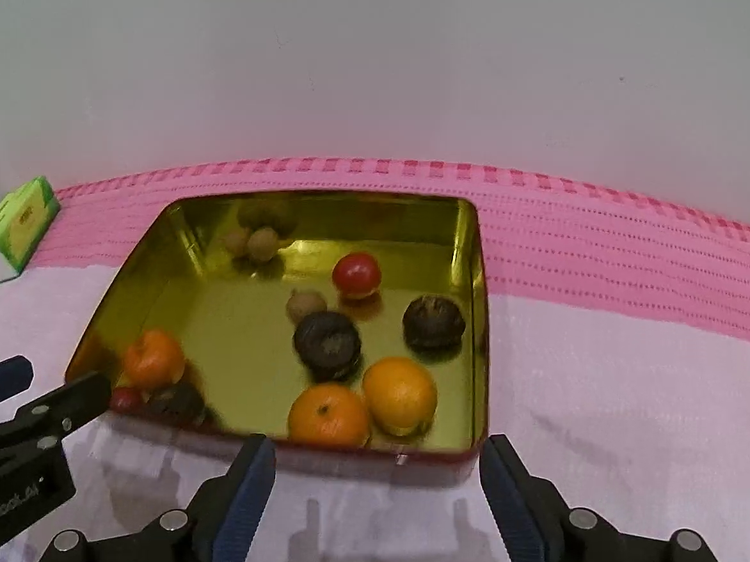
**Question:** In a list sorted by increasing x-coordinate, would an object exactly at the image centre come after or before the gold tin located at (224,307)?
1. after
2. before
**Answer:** 1.

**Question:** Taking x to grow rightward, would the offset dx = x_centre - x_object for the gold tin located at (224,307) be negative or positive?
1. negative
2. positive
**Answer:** 2.

